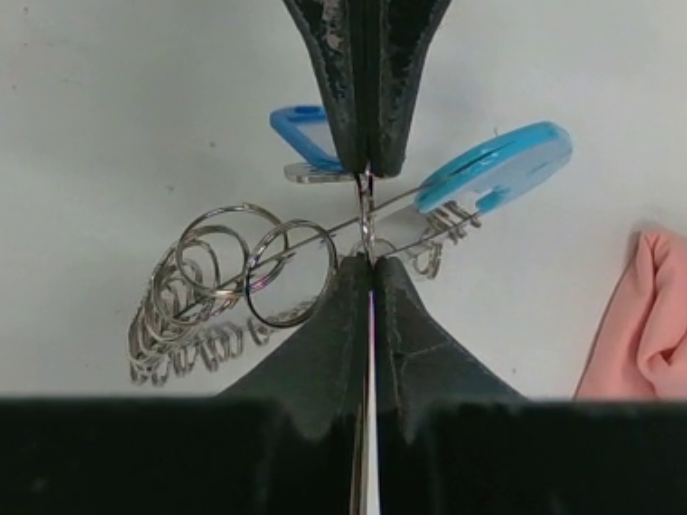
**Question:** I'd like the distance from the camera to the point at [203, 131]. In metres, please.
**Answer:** 0.244 metres.

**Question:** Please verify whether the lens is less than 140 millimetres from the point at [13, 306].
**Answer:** No.

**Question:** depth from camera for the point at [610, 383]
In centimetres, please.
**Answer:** 38.4 centimetres.

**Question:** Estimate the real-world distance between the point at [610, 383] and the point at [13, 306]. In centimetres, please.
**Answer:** 29.8 centimetres.

